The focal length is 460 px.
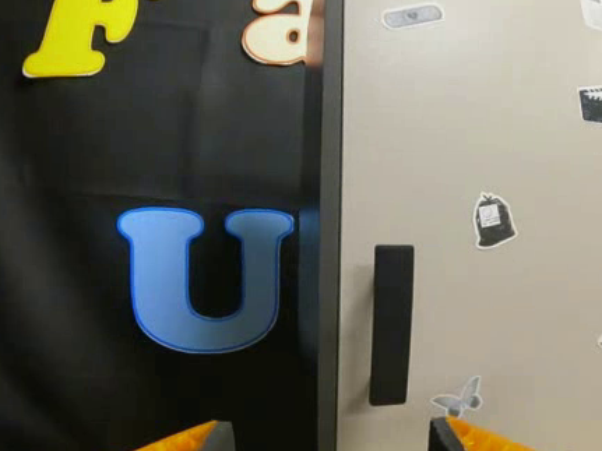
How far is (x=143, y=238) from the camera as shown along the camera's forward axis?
2.578 feet

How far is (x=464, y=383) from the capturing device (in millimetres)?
362

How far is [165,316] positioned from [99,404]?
0.262 m

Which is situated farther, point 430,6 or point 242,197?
point 242,197

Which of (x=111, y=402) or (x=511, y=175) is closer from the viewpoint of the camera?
(x=511, y=175)

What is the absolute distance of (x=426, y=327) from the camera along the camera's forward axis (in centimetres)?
36.0

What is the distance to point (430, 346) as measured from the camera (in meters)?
0.360

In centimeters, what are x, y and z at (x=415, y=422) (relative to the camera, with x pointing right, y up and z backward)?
(10.1, -20.5, -36.2)

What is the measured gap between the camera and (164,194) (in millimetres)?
798

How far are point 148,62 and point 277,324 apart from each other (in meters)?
0.637

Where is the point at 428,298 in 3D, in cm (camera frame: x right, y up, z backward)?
(10.6, -7.0, -36.0)

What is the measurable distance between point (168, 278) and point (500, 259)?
0.606 meters

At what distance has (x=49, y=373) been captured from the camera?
74.8 centimetres

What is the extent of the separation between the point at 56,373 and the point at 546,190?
35.06 inches

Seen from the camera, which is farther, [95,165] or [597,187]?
[95,165]

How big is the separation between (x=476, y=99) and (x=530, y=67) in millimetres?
75

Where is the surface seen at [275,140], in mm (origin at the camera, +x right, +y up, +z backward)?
(-50, 187, -850)

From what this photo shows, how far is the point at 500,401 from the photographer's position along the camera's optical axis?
363 mm

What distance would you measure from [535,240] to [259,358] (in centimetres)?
60.7

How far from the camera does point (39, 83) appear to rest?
75.4 cm

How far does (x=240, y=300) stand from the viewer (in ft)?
2.676
